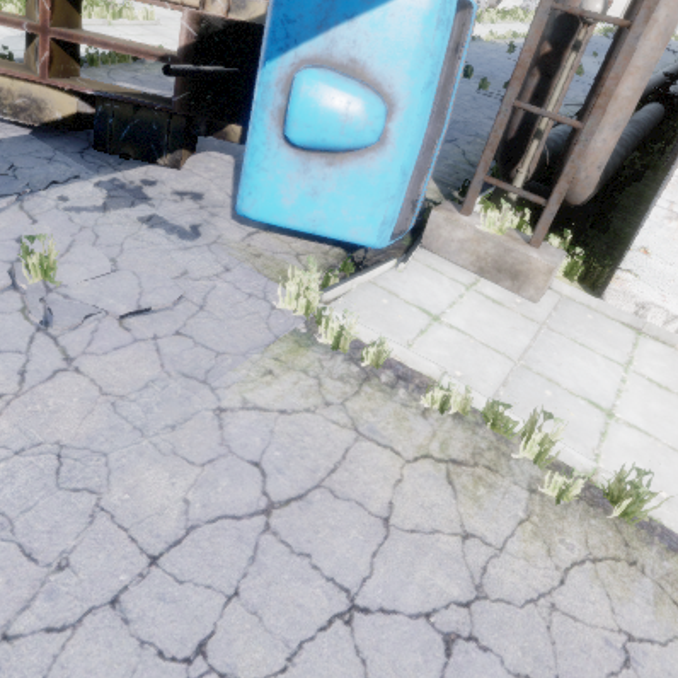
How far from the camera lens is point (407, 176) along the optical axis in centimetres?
600

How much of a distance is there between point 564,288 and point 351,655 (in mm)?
5633

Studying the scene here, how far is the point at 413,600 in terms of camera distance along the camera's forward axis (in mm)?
3842

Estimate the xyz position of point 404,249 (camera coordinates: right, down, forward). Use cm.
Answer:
(90, -129, 761)

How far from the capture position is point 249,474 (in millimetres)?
4258

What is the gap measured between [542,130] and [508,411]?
387 centimetres

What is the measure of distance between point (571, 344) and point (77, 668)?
5.74 meters

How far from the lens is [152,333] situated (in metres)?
5.18

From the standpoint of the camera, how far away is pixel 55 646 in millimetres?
3138

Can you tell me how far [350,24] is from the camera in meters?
5.04

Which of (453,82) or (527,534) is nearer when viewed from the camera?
(527,534)

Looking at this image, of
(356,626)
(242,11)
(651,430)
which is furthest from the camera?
(242,11)

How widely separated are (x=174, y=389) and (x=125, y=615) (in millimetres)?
1823

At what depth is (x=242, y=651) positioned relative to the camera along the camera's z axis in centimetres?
336

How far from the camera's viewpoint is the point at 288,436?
4619 millimetres

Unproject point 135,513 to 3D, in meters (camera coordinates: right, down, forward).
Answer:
(-1.40, 1.16, 3.81)

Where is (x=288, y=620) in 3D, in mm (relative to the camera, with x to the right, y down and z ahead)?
(-320, 1692, 3547)

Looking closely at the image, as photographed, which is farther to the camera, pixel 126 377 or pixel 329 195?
pixel 329 195

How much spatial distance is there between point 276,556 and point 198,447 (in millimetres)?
1038

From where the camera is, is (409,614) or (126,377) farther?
(126,377)

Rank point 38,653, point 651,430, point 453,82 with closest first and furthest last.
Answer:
point 38,653 → point 651,430 → point 453,82

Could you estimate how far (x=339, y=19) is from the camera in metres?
5.02

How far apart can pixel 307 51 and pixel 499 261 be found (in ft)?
12.0
